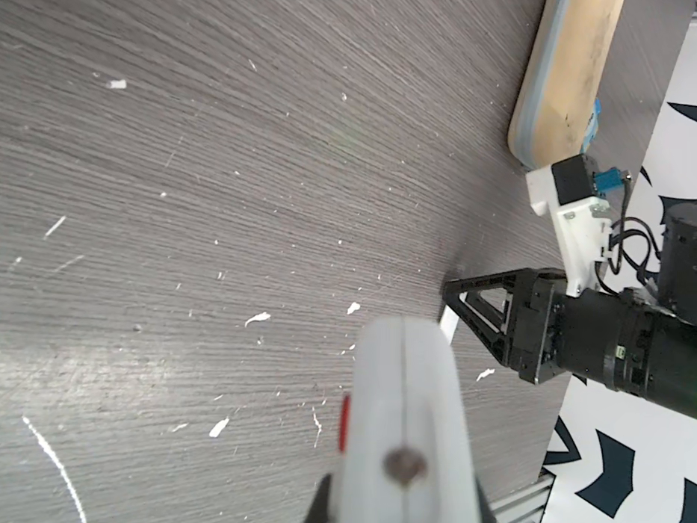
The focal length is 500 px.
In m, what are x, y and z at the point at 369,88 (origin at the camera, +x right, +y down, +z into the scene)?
(0.014, -0.099, 0.296)

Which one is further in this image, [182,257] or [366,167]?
[366,167]

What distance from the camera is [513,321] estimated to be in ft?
1.15

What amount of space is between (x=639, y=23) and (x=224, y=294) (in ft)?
1.88

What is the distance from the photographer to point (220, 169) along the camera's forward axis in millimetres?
248

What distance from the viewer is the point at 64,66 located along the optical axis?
7.56 inches

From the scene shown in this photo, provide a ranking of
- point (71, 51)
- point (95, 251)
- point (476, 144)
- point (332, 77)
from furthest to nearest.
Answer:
point (476, 144), point (332, 77), point (95, 251), point (71, 51)

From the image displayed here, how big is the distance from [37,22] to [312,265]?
17.4 centimetres

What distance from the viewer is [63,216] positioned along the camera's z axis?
209 mm

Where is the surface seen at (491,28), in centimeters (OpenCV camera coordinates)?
(11.0, -16.6, 36.0)

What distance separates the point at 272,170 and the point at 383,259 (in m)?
0.12

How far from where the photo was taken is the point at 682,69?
73.8cm

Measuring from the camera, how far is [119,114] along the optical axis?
210mm

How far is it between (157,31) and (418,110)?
6.98 inches

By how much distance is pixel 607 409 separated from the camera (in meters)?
0.75

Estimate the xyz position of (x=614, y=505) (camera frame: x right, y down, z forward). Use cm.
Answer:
(39.0, 33.0, 72.5)

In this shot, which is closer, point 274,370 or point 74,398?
point 74,398

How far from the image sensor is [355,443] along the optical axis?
66 mm

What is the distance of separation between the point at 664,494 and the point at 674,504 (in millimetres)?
15

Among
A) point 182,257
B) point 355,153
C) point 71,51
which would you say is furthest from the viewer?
point 355,153

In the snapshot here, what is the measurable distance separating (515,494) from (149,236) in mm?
630

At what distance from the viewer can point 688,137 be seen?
72.0 centimetres

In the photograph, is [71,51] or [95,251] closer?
[71,51]
